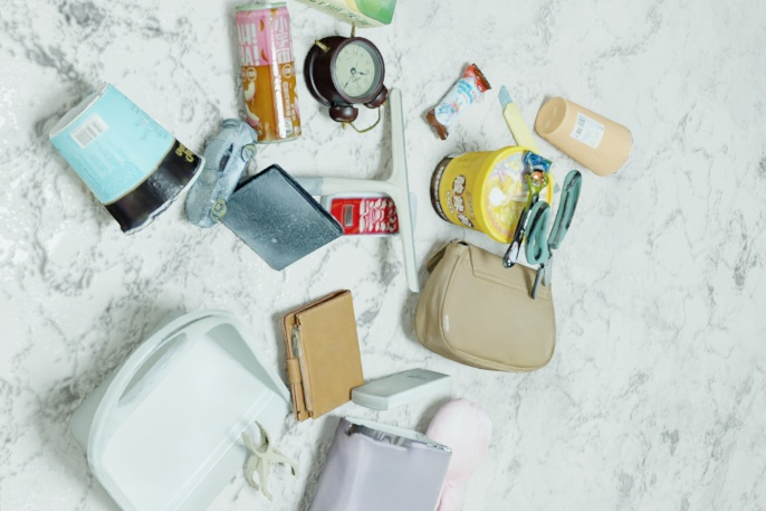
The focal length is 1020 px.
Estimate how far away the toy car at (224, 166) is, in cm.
107.8
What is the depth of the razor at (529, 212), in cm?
121.6
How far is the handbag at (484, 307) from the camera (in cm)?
130.4
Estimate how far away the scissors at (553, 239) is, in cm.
126.3
